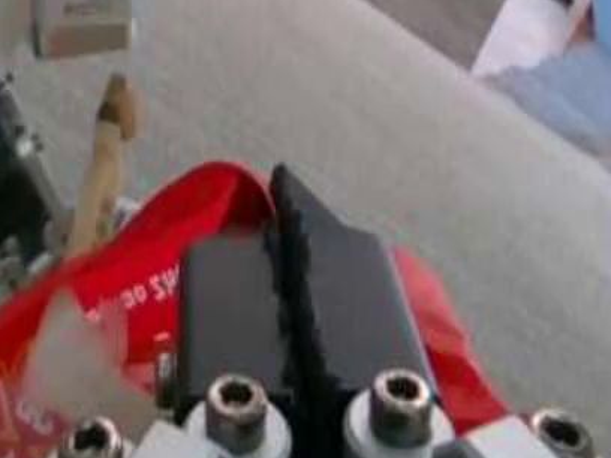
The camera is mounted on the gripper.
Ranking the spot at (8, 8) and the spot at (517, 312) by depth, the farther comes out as the spot at (517, 312).
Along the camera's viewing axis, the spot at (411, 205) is 5.4 feet out.
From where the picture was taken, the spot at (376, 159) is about 5.6 feet away.
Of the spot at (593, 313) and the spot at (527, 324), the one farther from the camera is the spot at (593, 313).
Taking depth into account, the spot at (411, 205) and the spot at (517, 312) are 0.9 feet apart.
